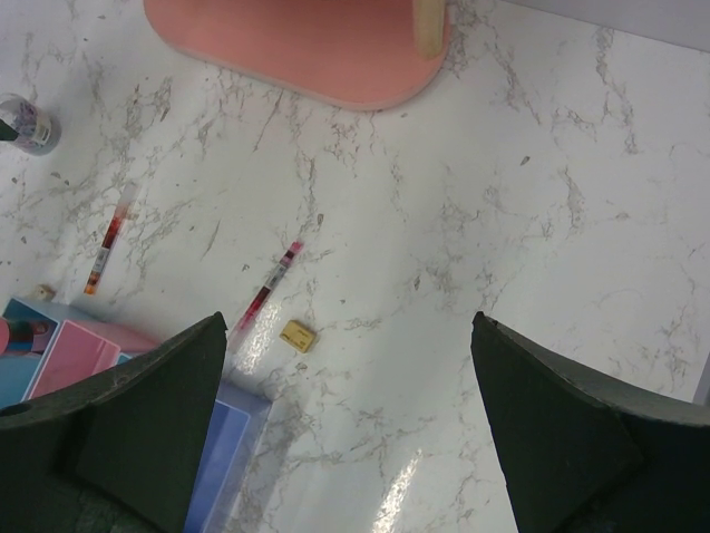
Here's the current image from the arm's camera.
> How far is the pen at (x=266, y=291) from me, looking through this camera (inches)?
Around 18.9 inches.
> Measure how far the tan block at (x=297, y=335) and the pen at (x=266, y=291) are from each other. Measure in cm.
Close to 6.1 centimetres.
